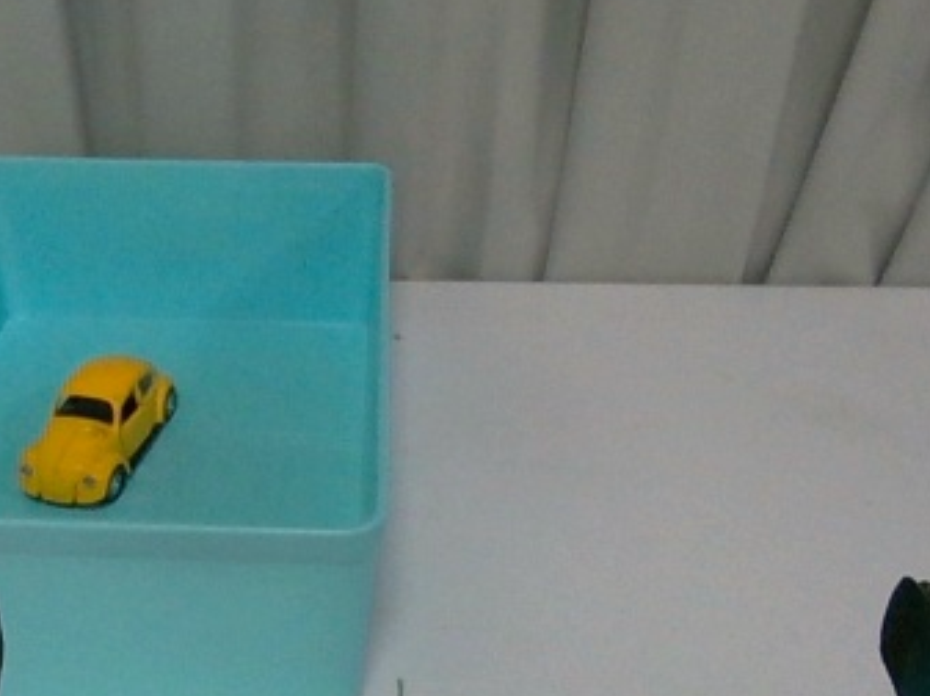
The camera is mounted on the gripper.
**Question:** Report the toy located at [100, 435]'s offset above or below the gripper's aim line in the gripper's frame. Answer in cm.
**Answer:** Move the gripper 21.2 centimeters down.

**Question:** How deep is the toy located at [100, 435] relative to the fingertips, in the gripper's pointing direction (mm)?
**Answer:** Approx. 341 millimeters.

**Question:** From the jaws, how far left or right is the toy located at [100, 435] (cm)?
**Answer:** It comes to 11.2 centimeters left.

